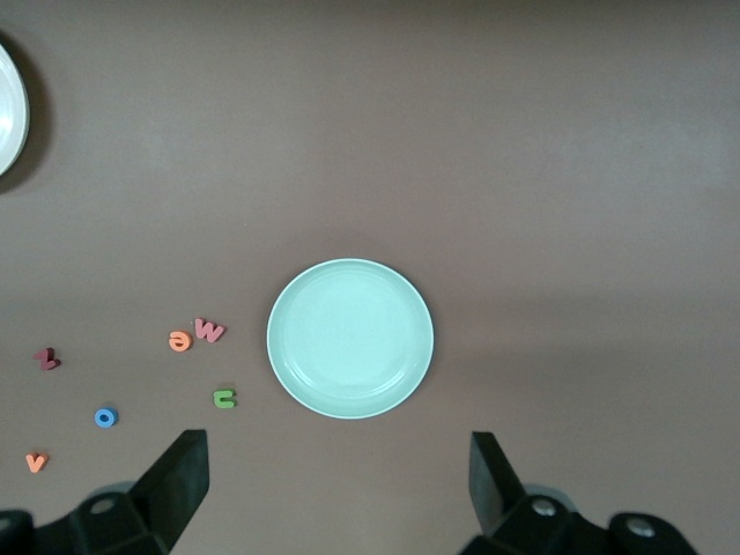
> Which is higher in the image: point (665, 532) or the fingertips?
the fingertips
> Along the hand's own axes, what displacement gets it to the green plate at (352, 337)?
1.1 centimeters left; 5.7 centimeters down; 38.9 centimeters forward
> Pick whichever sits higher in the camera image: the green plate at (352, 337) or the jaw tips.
the green plate at (352, 337)
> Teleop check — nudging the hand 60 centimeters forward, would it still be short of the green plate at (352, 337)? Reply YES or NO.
NO
